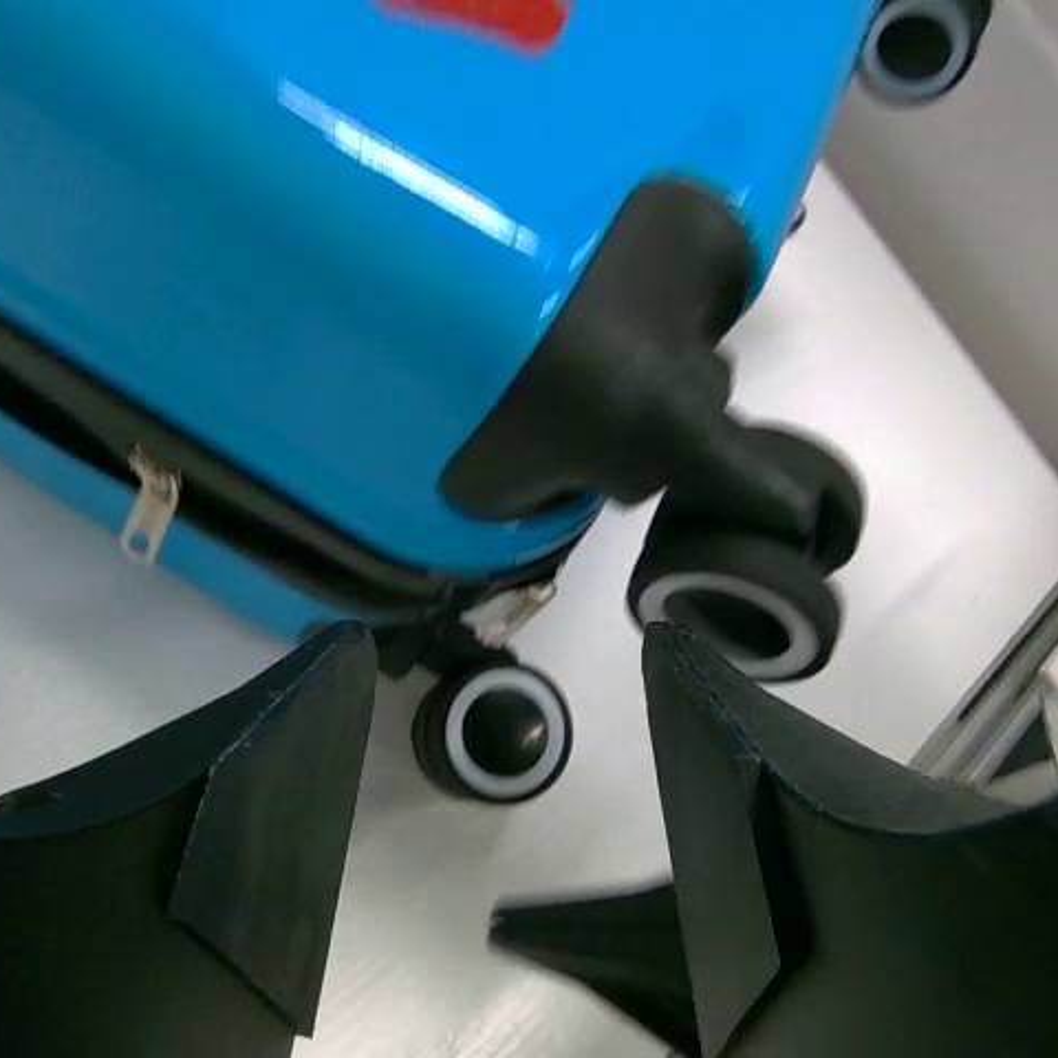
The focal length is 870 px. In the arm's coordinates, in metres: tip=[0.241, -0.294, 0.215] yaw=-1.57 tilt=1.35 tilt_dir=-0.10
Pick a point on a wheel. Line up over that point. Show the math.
Wheel: pixel (501, 732)
Spot straight below the gripper: (296, 802)
Gap right in the picture ≈ 0.063 m
Gap up in the picture ≈ 0.022 m
Picture right, in the arm's axes = (cos(yaw), sin(yaw)) = (cos(-1.57), sin(-1.57)) = (0.001, -1.000)
Picture up, in the arm's axes = (-sin(yaw), cos(yaw)) = (1.000, 0.001)
Move = gap right * picture right + gap up * picture up = 0.063 * (0.001, -1.000) + 0.022 * (1.000, 0.001) = (0.022, -0.063) m
New position = tip + move = (0.241, -0.294) + (0.022, -0.063) = (0.263, -0.357) m
Distance to move = sqrt(0.022^2 + (-0.063)^2) = 0.067 m
Lined up before the move (within 0.02 m)? 0.067 >= 0.02, so no
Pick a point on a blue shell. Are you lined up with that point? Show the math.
Blue shell: pixel (223, 241)
Spot straight below the gripper: (296, 802)
Gap right in the picture ≈ -0.057 m
Gap up in the picture ≈ 0.080 m
Picture right, in the arm's axes = (cos(yaw), sin(yaw)) = (cos(-1.57), sin(-1.57)) = (0.001, -1.000)
Picture up, in the arm's axes = (-sin(yaw), cos(yaw)) = (1.000, 0.001)
Move = gap right * picture right + gap up * picture up = -0.057 * (0.001, -1.000) + 0.080 * (1.000, 0.001) = (0.080, 0.057) m
New position = tip + move = (0.241, -0.294) + (0.080, 0.057) = (0.321, -0.237) m
Distance to move = sqrt(0.080^2 + 0.057^2) = 0.098 m
Lined up (within 0.02 m)? 0.098 >= 0.02, so no
